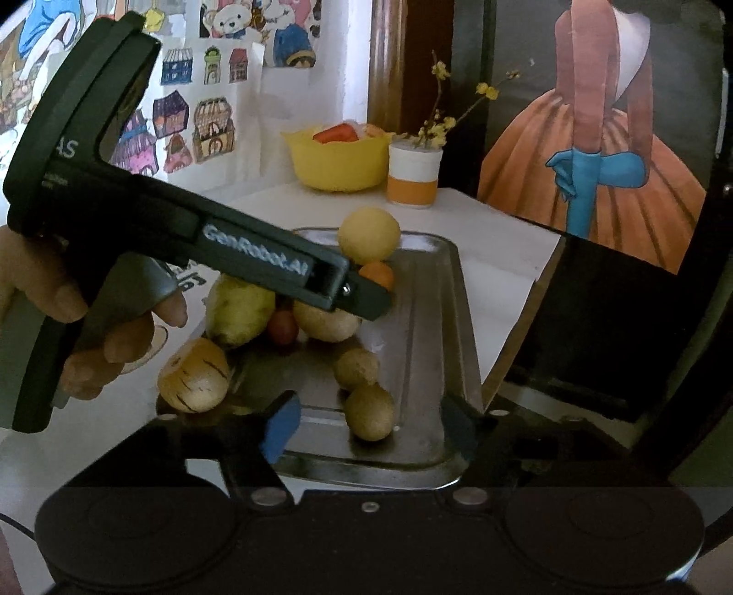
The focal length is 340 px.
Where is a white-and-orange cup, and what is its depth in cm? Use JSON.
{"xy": [413, 168], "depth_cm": 47.1}
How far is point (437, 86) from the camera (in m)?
0.64
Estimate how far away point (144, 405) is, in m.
0.19
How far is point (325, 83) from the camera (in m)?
0.58
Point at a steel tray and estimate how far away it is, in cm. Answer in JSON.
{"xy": [423, 343], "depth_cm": 24.4}
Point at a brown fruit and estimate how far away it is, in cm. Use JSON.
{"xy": [370, 405], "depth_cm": 17.1}
